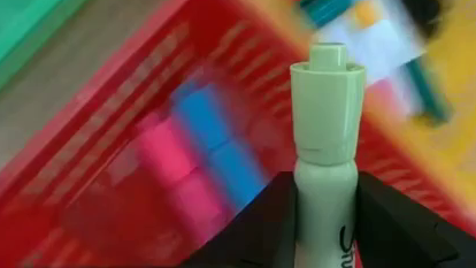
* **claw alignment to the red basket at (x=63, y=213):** Left by 9.9 centimeters / down by 3.0 centimeters
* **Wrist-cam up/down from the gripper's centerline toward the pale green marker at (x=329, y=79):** Up
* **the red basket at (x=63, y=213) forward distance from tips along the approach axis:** 2.9 centimeters
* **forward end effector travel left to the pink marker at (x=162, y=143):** 3.8 centimeters
